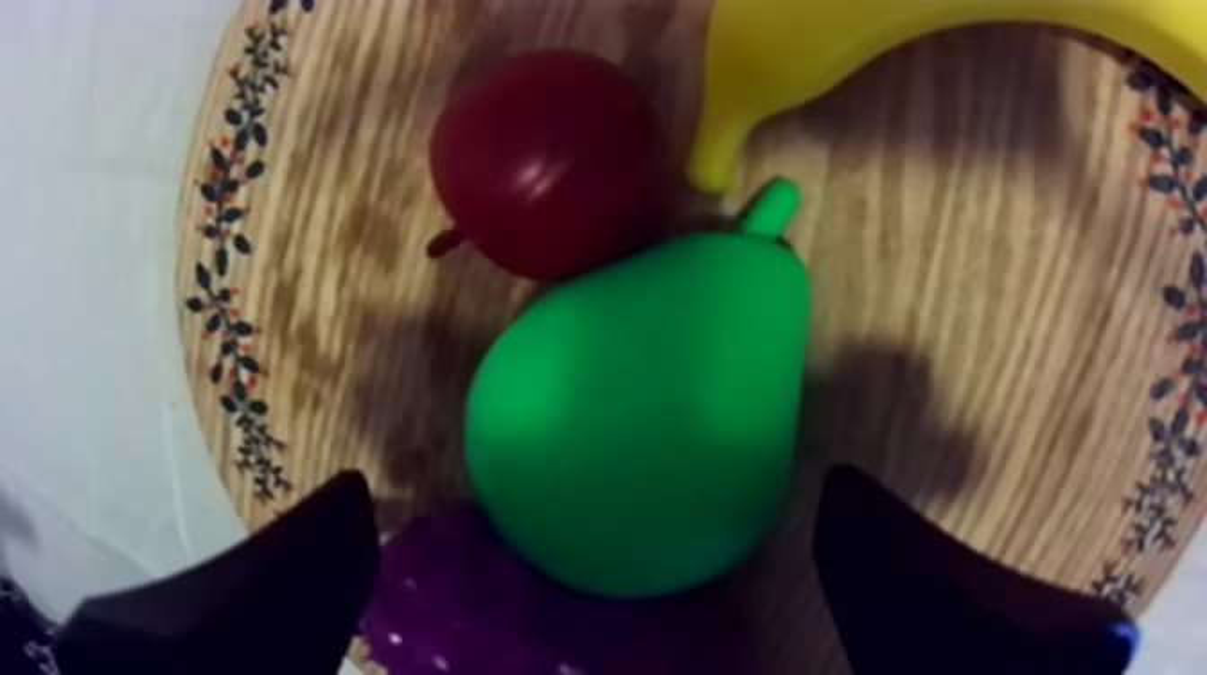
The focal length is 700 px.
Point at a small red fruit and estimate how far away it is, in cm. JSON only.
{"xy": [537, 158], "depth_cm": 12.5}
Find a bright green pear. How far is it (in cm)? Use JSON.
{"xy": [638, 422], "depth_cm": 12.4}
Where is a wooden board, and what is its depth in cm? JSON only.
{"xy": [1006, 324], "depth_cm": 15.0}
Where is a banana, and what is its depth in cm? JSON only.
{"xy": [864, 56], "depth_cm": 12.9}
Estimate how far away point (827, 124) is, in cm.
15.4
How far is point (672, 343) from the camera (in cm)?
12.5
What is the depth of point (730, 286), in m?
0.132
